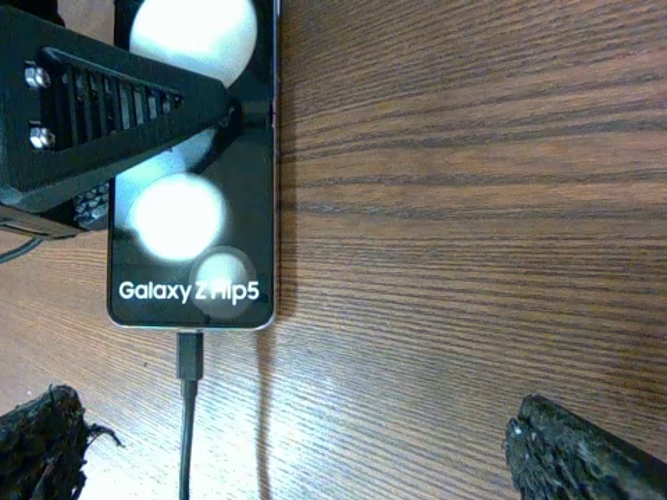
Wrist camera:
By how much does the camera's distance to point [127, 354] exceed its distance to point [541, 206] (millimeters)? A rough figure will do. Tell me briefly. Around 130 millimeters, I think.
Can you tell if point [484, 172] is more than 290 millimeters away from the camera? no
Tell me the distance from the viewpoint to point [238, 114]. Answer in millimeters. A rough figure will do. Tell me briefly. Its depth is about 175 millimeters.
